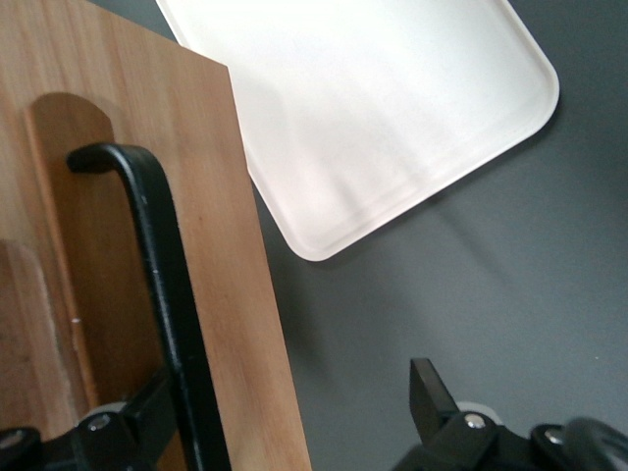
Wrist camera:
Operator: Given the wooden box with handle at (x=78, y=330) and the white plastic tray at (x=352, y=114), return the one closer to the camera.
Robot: The wooden box with handle
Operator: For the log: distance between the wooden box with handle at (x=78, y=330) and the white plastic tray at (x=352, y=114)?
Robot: 294mm
